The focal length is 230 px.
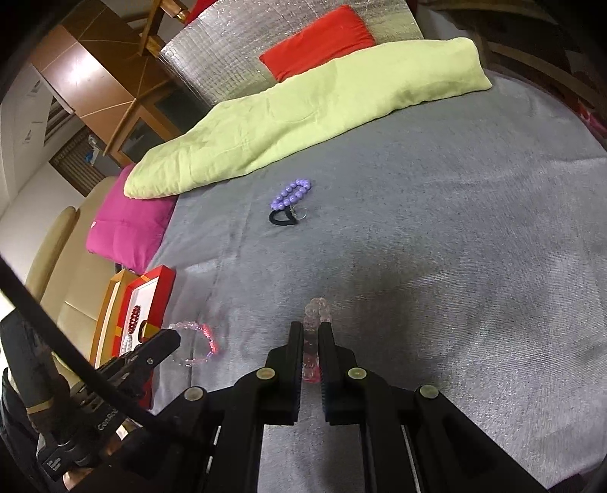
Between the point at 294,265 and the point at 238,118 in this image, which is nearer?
the point at 294,265

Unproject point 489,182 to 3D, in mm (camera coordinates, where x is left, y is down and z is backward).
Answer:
(-181, -85, -169)

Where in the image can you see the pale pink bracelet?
[315,322]

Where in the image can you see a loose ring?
[194,343]

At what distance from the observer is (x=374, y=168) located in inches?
10.16

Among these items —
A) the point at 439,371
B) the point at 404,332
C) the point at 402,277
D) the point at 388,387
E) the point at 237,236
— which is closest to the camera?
the point at 388,387

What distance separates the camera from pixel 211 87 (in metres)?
0.743

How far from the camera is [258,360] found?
206 mm

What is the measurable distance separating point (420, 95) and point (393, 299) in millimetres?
339

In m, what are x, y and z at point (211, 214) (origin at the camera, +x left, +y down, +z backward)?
(0.193, -0.107, -0.436)

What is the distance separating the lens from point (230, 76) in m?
0.707

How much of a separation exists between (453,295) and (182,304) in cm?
36.1

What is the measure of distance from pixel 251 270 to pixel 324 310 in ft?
0.560

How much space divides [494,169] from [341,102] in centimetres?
27.7

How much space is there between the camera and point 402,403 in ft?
0.205

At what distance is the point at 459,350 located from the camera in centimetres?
12.4

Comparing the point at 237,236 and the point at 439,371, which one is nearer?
the point at 439,371

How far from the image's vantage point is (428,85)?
24.6 centimetres

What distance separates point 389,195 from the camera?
22.4cm
